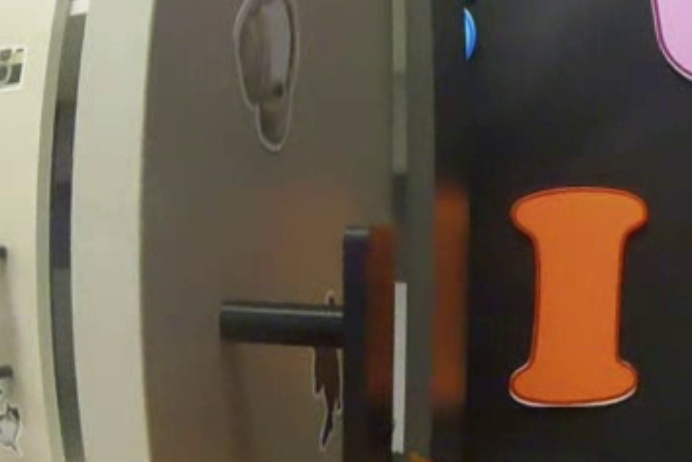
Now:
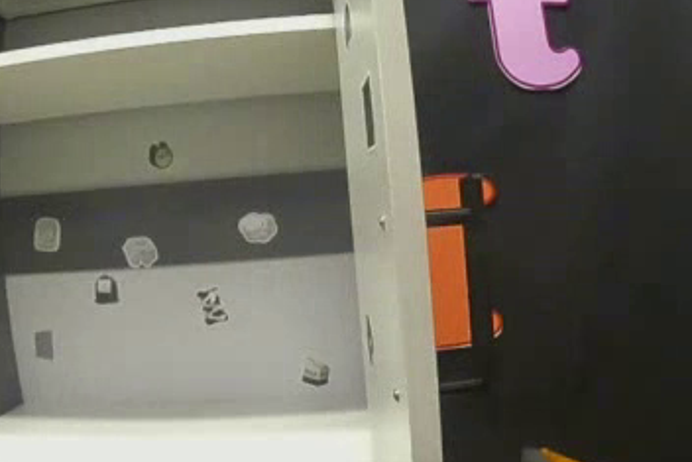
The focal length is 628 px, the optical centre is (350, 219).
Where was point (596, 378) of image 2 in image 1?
out of view
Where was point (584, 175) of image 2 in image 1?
out of view
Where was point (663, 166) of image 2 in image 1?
out of view
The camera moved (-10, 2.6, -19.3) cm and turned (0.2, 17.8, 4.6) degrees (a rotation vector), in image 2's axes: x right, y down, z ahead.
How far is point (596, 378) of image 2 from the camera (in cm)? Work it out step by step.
Match in image 1: out of view, so can't triangulate
Depth: about 96.1 cm
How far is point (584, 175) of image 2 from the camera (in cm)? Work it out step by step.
Match in image 1: out of view, so can't triangulate
Depth: about 96.2 cm
